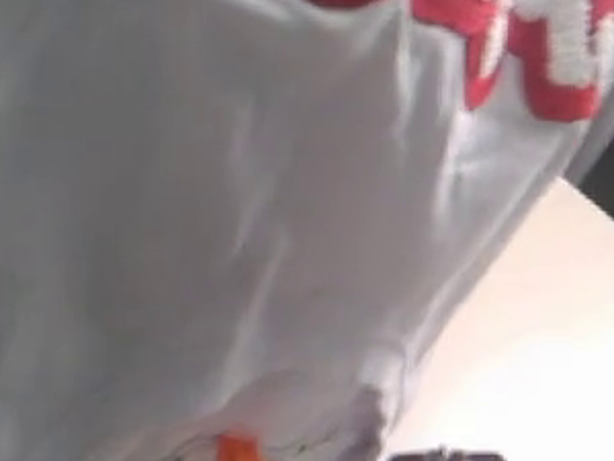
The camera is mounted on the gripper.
Is it the surface at x=29, y=97 or the surface at x=58, y=427 that's closer to the camera?
[A] the surface at x=58, y=427
[B] the surface at x=29, y=97
B
Is it the surface at x=475, y=404 or the T-shirt at x=138, y=201 that's closer to the camera?
[A] the surface at x=475, y=404
[B] the T-shirt at x=138, y=201
B
Is it the surface at x=138, y=433 or the surface at x=129, y=105 that's closer to the camera?
[A] the surface at x=129, y=105
[B] the surface at x=138, y=433
A
Is it the surface at x=101, y=324 or the surface at x=346, y=353 that's closer to the camera?
[A] the surface at x=346, y=353
[B] the surface at x=101, y=324
B
